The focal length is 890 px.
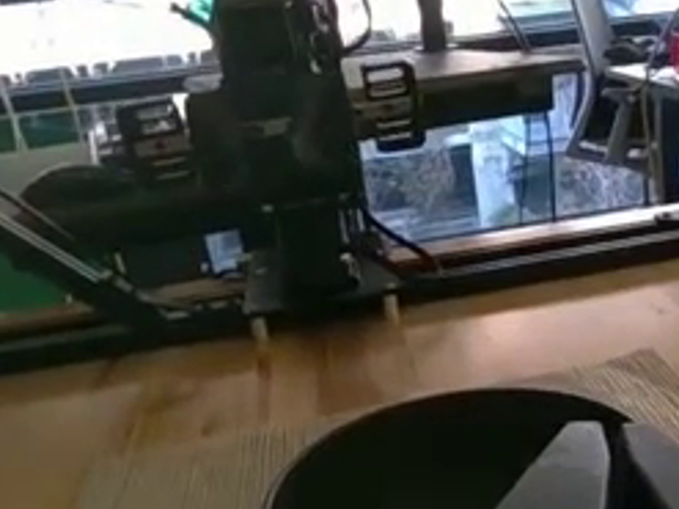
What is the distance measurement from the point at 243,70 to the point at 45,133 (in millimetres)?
3015

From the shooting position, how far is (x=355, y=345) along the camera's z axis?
0.69m

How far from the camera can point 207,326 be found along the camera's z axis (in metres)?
0.76

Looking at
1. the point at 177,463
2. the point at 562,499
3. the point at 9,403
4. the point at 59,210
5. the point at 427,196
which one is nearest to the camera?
the point at 562,499

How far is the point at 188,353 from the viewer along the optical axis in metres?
0.73

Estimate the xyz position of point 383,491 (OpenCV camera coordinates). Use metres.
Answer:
(0.019, 0.102, 0.384)

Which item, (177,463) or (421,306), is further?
(421,306)

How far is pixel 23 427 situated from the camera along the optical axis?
649mm

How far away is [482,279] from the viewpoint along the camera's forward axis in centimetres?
76.7

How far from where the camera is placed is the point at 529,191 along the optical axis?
3.31m

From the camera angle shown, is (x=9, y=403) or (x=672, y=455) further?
(x=9, y=403)

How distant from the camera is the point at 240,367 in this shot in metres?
0.69

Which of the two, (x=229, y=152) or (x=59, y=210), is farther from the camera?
(x=59, y=210)

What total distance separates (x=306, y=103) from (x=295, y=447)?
21.4cm

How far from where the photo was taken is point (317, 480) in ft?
1.19

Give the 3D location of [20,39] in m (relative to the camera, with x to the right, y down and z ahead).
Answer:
(-1.058, -0.726, 3.386)

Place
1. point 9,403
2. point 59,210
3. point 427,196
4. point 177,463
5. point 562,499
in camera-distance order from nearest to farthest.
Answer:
1. point 562,499
2. point 177,463
3. point 9,403
4. point 59,210
5. point 427,196

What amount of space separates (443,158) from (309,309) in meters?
2.59

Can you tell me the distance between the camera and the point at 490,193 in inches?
130.00

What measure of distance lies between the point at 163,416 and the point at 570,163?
9.527 ft

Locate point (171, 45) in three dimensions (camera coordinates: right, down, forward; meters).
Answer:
(-0.569, -0.736, 3.406)

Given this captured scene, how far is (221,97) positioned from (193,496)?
0.24 metres

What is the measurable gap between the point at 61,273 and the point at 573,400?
1.592ft
